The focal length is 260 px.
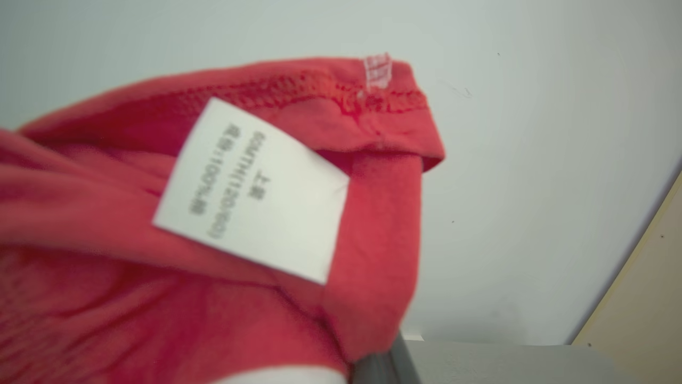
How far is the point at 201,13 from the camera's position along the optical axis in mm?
371

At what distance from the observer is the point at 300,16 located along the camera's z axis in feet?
1.277

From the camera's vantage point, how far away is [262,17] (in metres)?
0.383

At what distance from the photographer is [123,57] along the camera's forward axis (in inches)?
14.71

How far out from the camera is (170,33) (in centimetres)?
37.5
